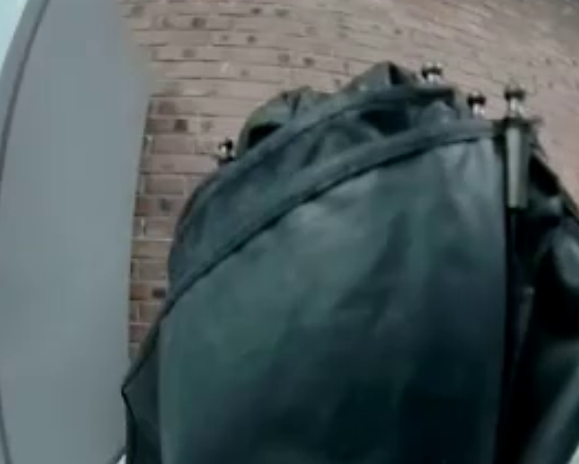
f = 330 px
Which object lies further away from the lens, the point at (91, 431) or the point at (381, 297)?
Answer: the point at (91, 431)
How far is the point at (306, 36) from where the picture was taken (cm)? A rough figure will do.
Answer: 104 centimetres
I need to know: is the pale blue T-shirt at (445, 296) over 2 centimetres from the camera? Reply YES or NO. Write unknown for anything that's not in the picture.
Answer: unknown
